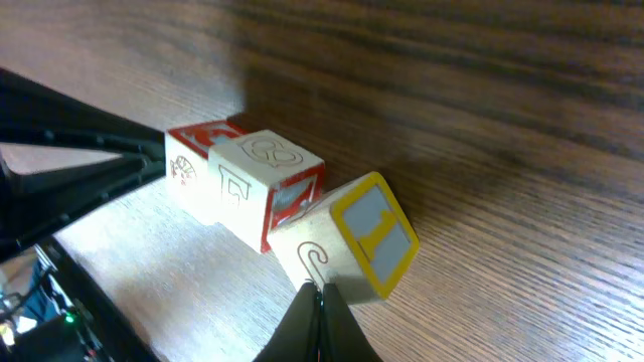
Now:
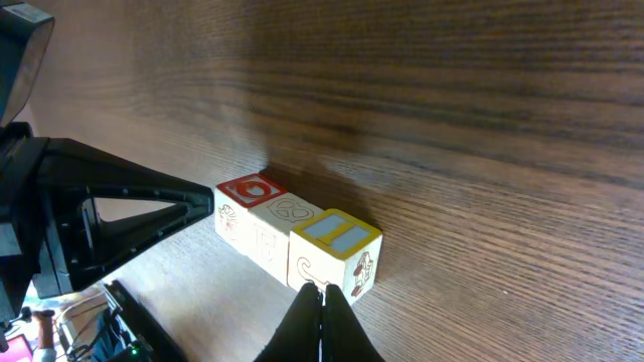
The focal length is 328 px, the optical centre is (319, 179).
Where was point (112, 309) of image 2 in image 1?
[44, 266]
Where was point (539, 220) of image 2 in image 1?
out of view
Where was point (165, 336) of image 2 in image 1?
[108, 303]
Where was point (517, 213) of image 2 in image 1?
out of view
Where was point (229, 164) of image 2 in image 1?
[204, 117]
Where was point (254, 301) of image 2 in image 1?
[221, 286]
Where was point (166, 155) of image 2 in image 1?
[115, 94]
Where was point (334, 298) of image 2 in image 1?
on the gripper
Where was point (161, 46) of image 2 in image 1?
out of view
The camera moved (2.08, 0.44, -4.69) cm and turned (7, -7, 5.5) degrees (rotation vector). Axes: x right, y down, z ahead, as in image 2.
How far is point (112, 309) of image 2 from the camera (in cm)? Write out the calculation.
In image 1: (44, 266)
Lens distortion: small
Without the rotation = (44, 266) rotated by (-7, 7, -5.5) degrees = (107, 324)
Disparity in y = 324 - 309 = 15 px
Pixels from centre = 324 - 179 = 145 px
Depth = (focal length * move down - pixels from centre * move ahead) / disparity = (328 * 0.44 - 145 * (-4.69)) / 15 = (144.32 - (-680.05)) / 15 = 824.37 / 15 = 55.0 cm
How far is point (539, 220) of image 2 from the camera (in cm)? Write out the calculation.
In image 1: out of view, so can't triangulate
Estimated depth ~ 10.2 cm
